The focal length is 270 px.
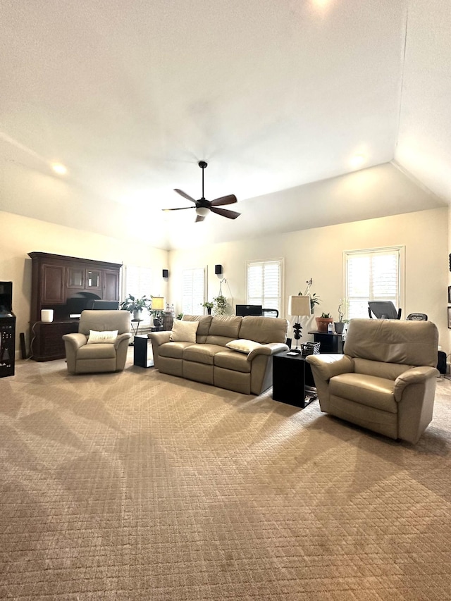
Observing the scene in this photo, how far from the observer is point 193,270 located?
8781 millimetres

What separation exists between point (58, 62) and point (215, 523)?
166 inches

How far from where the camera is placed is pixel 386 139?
4008 millimetres

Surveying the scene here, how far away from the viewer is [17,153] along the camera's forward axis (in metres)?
4.50

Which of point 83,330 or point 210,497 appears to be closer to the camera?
point 210,497

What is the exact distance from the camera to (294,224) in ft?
22.1

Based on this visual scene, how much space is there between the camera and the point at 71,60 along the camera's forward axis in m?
2.66

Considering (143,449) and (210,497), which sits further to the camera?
(143,449)

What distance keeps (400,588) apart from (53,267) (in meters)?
6.99

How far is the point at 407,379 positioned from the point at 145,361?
13.9 feet

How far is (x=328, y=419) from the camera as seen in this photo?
3092 mm

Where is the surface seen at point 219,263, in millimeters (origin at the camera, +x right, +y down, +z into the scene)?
(-183, -1142, 8219)

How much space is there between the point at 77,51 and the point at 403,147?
4397 mm

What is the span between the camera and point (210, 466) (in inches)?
86.8

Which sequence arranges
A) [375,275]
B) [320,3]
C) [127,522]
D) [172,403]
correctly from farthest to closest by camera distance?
[375,275] > [172,403] > [320,3] > [127,522]

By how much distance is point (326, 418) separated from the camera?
3.11 m

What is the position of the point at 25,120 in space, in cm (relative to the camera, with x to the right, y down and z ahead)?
(-270, -242, 362)

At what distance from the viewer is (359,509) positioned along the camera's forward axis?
1.77 metres

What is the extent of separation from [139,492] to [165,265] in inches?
314

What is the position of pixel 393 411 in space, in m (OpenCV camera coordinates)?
(1.61, 1.06, 2.57)

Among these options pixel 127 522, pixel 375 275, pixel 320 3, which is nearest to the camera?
pixel 127 522

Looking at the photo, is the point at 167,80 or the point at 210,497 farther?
the point at 167,80

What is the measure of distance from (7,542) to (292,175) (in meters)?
5.87
